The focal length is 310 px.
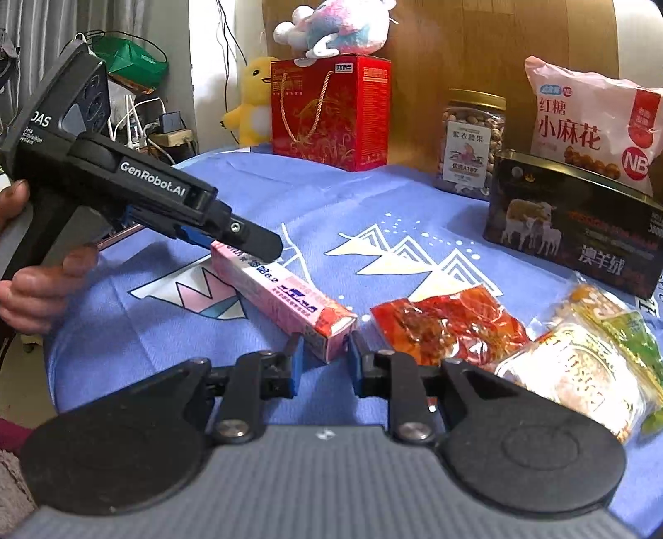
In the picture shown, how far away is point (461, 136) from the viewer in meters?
0.37

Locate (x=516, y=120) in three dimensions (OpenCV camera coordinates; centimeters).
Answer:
(29.9, -22.8, 37.1)

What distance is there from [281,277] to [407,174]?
35.4 cm

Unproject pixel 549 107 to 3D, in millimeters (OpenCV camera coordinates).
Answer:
(302, -215, 291)

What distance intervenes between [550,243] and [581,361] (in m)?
0.15

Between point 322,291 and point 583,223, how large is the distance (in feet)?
0.78

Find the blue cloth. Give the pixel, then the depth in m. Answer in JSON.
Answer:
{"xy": [352, 199], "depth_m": 0.344}

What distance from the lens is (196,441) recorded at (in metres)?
0.05

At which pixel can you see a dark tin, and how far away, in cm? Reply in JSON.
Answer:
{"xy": [572, 232], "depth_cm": 21.0}

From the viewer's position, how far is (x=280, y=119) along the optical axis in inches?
20.95

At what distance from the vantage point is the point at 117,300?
202 mm

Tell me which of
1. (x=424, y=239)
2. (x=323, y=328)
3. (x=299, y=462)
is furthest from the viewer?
(x=424, y=239)

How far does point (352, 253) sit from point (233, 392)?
0.19 metres

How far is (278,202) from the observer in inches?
13.25

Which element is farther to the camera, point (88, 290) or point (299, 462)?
point (88, 290)

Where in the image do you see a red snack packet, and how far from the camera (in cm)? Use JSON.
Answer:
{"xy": [447, 328], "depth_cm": 15.8}

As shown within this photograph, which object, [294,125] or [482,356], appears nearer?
[482,356]

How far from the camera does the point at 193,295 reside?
0.681ft

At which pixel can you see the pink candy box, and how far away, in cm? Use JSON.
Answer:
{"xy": [286, 299], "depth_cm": 16.3}

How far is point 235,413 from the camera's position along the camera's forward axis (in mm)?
62

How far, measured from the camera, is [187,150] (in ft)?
2.36
